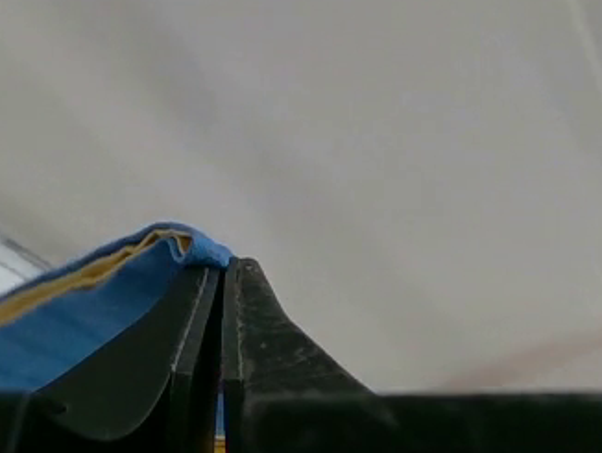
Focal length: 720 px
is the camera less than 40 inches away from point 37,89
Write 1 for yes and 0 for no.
1
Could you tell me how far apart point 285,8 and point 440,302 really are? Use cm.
Around 47.1 centimeters.
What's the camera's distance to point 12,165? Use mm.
Estimated at 644 millimeters.
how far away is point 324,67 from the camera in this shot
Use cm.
About 59.5 centimeters from the camera.
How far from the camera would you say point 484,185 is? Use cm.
It's roughly 73.5 centimeters from the lens.
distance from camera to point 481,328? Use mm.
Around 953 millimeters.
